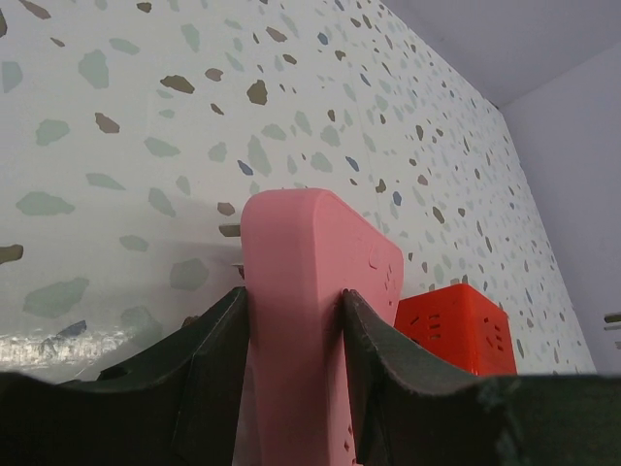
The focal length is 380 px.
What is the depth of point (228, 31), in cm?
24.8
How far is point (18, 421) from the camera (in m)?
0.032
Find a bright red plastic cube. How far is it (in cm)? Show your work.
Pixel: (451, 320)
Opposite edges: (411, 297), (513, 354)
Span in the image = √((513 - 411)² + (354 - 297)²) = 117 px
Physical span ≈ 7.2 cm
Distance from the camera = focal length × physical span / span in the image = 380 × 7.2 / 117 = 23.4 cm
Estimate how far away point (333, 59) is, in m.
0.335
